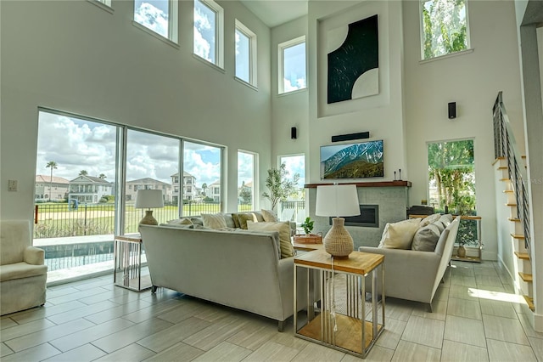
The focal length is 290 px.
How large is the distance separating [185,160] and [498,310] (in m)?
5.22

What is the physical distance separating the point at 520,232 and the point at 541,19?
2101mm

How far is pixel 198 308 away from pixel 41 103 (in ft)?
10.5

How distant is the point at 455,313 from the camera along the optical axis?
2842mm

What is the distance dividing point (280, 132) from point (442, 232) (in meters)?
5.56

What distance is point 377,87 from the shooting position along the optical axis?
6.29m

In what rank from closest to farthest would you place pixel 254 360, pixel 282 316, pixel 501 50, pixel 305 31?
pixel 254 360
pixel 282 316
pixel 501 50
pixel 305 31

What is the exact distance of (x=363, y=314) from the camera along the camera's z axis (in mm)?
2066

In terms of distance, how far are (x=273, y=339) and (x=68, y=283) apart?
3.14 metres

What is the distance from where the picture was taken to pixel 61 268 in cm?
392

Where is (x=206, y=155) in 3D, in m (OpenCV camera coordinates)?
(-1.41, -0.56, 6.31)

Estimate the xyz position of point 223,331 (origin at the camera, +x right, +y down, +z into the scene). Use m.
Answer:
(-0.41, 1.28, 2.47)

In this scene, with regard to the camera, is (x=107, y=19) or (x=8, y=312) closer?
(x=8, y=312)

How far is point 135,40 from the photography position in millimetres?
4750

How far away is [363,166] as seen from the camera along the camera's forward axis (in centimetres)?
628

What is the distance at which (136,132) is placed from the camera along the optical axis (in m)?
4.86

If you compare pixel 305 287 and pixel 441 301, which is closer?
pixel 305 287

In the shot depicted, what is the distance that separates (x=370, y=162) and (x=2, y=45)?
19.9 feet

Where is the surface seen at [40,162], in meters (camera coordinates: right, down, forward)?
(-2.99, -0.24, 3.75)

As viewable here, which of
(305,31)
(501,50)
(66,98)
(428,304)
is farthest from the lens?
(305,31)

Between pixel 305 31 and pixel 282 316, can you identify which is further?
pixel 305 31

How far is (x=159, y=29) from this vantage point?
17.2 feet

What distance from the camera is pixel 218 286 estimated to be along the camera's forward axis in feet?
9.27
